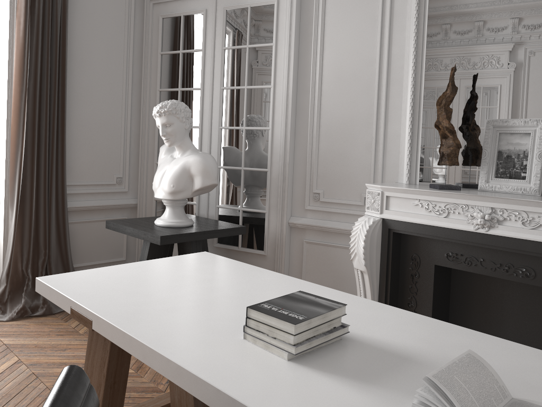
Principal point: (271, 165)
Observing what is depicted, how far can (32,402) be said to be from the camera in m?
2.37

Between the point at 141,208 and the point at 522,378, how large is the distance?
12.0ft

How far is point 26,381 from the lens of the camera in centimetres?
258

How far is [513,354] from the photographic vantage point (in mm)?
1403

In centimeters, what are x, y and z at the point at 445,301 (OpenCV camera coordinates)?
(110, 86, 294)

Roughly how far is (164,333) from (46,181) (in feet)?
8.91

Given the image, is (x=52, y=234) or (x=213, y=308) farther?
(x=52, y=234)

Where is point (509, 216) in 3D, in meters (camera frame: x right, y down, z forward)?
(1.23, 0.26, 2.40)

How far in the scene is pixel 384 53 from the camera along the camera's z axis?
3347 mm

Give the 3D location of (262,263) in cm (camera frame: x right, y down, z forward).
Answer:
(-7, 79, 377)

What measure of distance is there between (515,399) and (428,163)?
7.00 feet

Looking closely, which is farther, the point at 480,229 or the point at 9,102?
the point at 9,102

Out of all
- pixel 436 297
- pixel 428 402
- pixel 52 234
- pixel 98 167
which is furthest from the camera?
pixel 98 167

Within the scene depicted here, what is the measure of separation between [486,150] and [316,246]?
1.42 m

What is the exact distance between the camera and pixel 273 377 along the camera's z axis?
120 centimetres

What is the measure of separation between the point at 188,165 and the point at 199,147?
2.44ft

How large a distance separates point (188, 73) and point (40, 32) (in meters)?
1.19

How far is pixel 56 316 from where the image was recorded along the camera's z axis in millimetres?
3568

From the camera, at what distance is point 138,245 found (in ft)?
14.4

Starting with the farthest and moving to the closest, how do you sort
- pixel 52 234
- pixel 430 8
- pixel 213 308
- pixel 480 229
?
pixel 52 234 > pixel 430 8 > pixel 480 229 > pixel 213 308

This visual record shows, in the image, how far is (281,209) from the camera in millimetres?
3661

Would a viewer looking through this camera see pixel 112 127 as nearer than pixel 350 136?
No

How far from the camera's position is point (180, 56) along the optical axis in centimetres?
415
